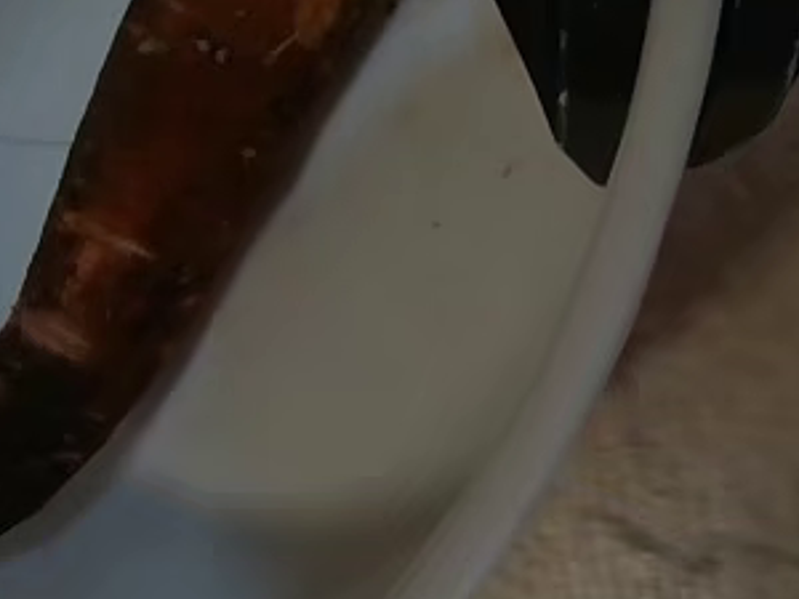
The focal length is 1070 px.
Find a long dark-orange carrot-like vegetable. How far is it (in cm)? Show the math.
Position in the image: (254, 3)
Edges: (90, 100), (270, 192)
Span in pixels = sqrt((270 - 90)^2 + (192 - 100)^2) = 202 px
True span ≈ 2.4 cm
Depth = focal length * true span / span in pixels = 1070 * 2.4 / 202 = 12.7 cm
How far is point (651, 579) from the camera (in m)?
0.164
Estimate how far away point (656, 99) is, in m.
0.070
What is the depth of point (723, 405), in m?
0.163
